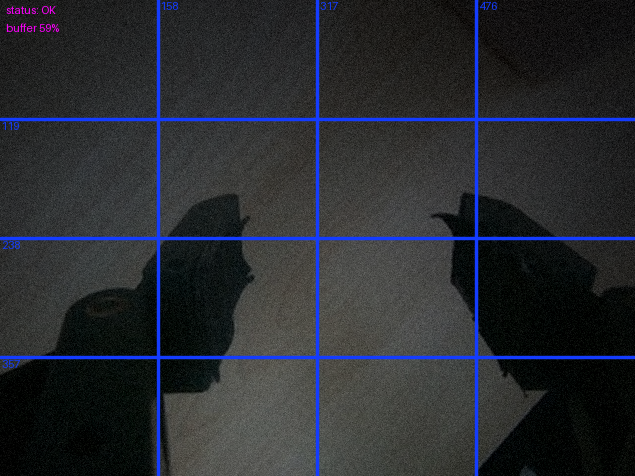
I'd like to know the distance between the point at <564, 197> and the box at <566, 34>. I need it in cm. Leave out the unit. 8.3
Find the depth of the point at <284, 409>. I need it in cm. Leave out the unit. 22.1
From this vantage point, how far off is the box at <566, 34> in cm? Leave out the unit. 17.8
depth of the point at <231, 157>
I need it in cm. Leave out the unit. 21.5
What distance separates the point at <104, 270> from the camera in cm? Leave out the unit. 21.4
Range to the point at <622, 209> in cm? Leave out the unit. 22.8
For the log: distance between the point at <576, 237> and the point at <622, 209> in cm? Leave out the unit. 2.9
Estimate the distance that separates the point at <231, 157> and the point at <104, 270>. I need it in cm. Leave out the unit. 8.4
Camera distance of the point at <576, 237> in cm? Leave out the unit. 22.8
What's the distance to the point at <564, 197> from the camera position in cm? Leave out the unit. 22.5
